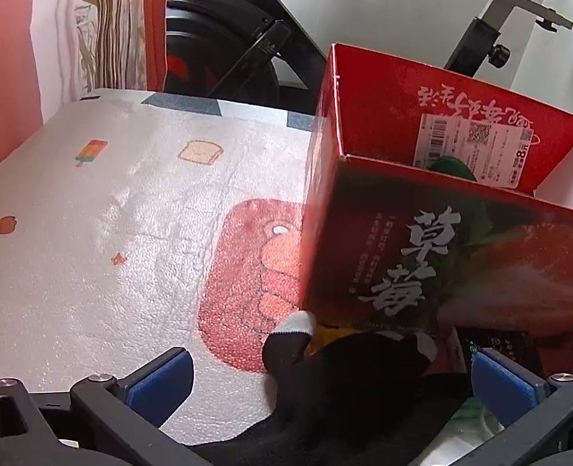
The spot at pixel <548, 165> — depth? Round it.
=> I'd estimate 42 cm.
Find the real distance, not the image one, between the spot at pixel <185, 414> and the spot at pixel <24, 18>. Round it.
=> It's about 40 cm.
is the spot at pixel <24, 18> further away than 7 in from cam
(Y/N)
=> Y
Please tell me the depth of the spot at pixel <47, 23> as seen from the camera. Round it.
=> Roughly 39 cm from the viewpoint.
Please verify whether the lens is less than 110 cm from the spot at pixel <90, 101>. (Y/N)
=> Y
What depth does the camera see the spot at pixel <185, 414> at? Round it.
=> 22 cm.
